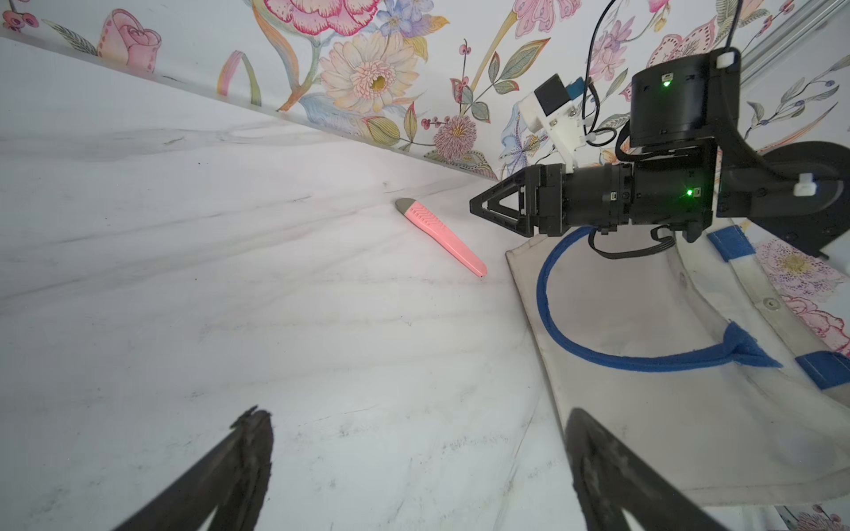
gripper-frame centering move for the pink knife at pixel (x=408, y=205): 0.7 inches to the left, then 1.4 inches down
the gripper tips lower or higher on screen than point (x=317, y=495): higher
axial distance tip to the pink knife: 13.0 inches
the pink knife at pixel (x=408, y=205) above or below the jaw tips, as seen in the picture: above
